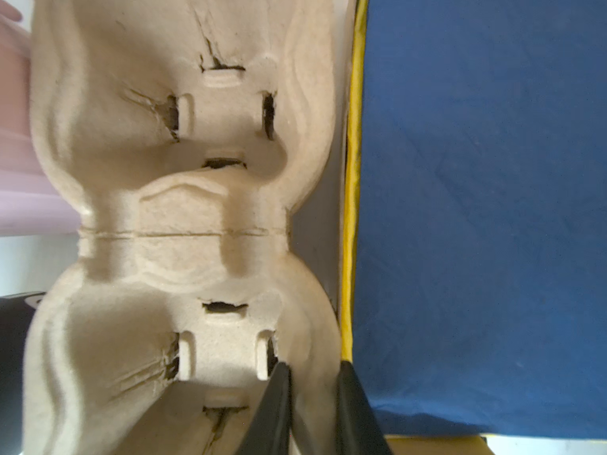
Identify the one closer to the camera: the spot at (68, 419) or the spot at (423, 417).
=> The spot at (68, 419)
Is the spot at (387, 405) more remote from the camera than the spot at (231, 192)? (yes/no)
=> Yes
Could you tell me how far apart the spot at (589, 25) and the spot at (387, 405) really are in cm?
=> Around 17.1 centimeters
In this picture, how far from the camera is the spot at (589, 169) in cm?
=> Around 10.8 centimeters
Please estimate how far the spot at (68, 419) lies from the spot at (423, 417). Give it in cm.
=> Around 12.9 centimeters
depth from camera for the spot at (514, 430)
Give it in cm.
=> Around 11.4 centimeters
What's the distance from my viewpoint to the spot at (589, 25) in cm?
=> Around 10.4 centimeters
